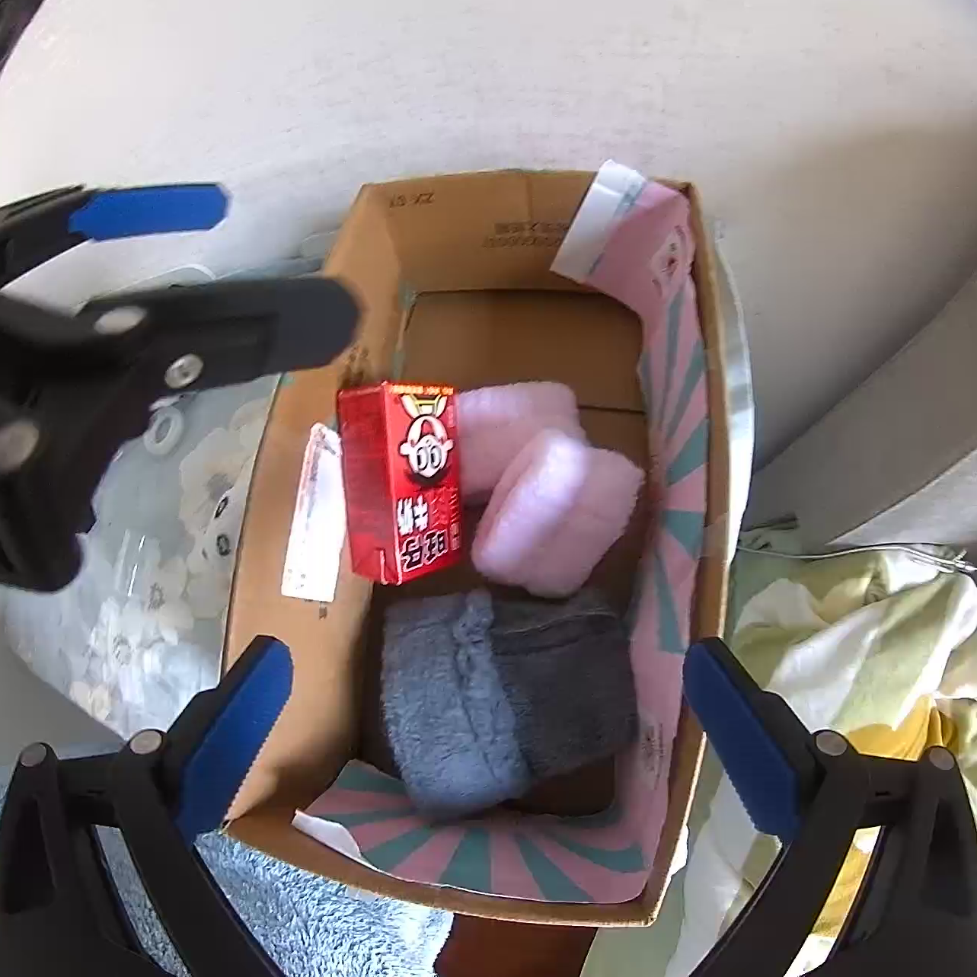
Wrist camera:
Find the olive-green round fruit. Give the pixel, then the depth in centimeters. I don't see an olive-green round fruit.
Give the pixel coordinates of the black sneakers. The camera can't see the black sneakers from here.
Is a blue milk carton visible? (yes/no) No
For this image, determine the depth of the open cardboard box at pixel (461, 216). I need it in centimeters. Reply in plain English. The open cardboard box at pixel (461, 216) lies at roughly 22.2 cm from the camera.
